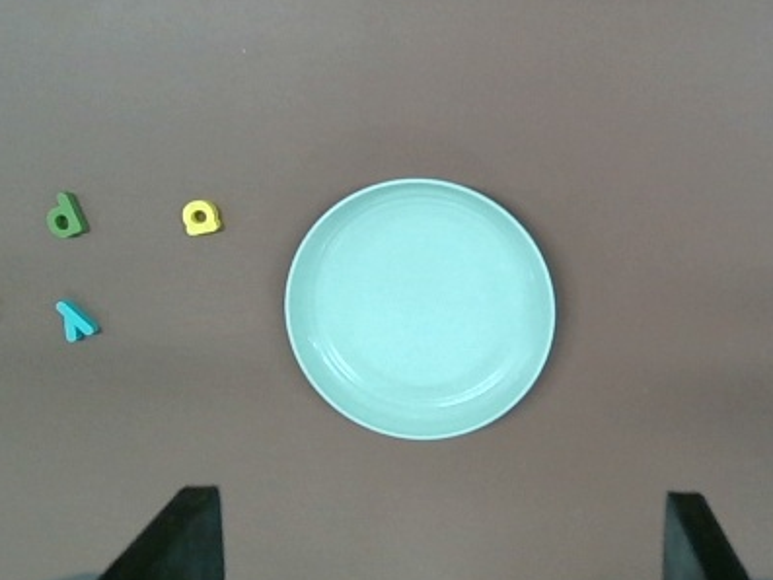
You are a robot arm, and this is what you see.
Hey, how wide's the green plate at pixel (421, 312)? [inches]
7.9 in.
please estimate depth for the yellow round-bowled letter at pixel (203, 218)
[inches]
22.5 in.
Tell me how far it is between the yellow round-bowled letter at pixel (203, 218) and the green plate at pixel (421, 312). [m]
0.181 m.
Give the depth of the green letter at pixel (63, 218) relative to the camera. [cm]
57.4 cm.
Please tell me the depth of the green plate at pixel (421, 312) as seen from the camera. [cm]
57.3 cm.
